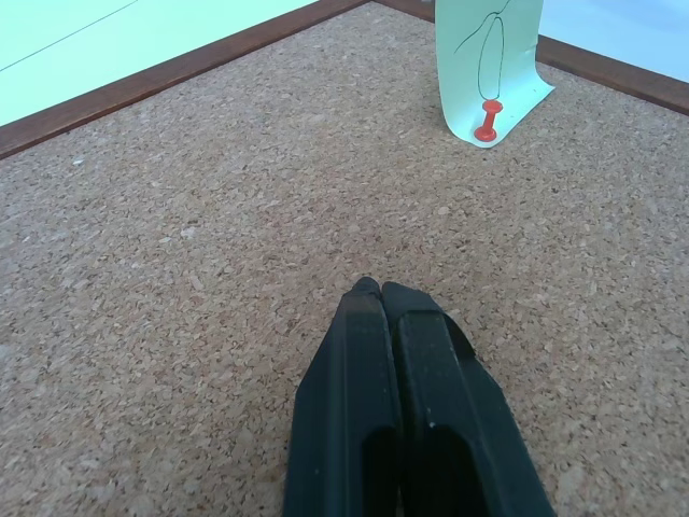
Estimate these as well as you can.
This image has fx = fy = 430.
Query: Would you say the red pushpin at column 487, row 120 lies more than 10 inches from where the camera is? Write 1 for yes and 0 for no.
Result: 0
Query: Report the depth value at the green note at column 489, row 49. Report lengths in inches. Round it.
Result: 6 inches
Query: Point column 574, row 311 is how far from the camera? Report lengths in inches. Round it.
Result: 4 inches
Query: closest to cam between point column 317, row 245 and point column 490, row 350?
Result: Point column 490, row 350
